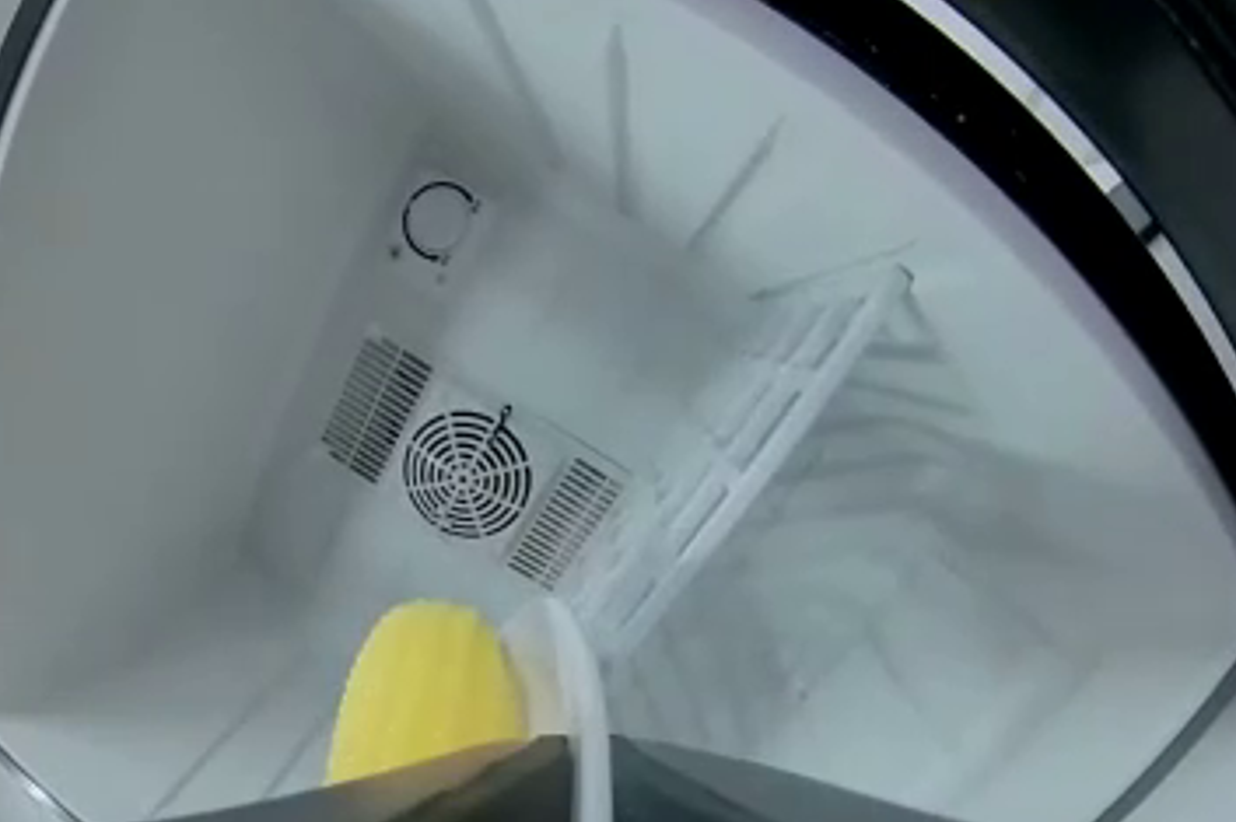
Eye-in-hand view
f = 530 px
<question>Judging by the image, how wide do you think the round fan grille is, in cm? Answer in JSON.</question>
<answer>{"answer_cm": 8.1}</answer>
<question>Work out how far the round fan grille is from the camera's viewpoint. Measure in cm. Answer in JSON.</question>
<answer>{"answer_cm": 32.1}</answer>
